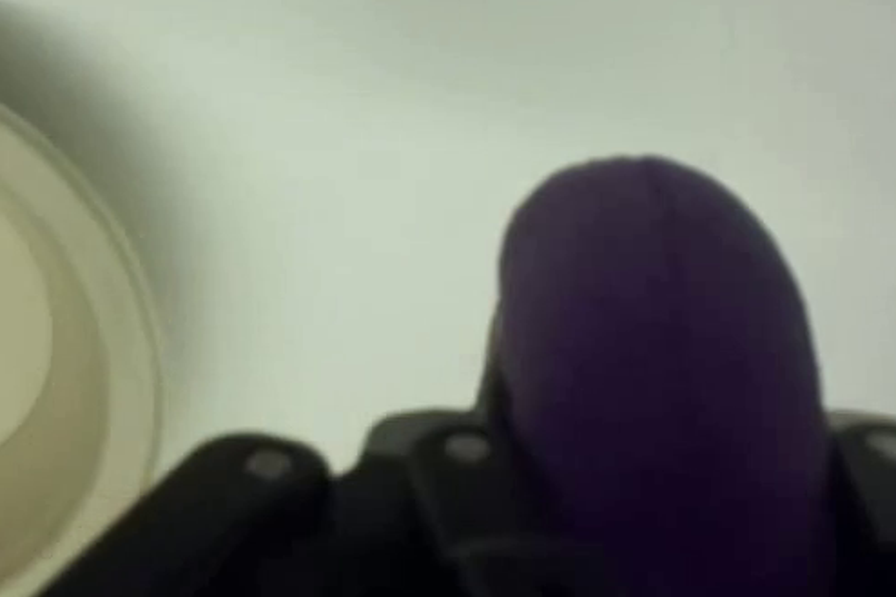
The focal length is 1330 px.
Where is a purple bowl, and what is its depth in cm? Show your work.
Pixel: (655, 294)
Opposite edges: (518, 442), (820, 399)
Apparent span = √((820 − 518)² + (442 − 399)²) = 305 px
Physical span ≈ 3.1 cm
Distance = focal length × physical span / apparent span = 1330 × 3.1 / 305 = 13.5 cm
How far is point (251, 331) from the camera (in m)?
0.342
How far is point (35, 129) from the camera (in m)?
0.296
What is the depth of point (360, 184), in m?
0.327
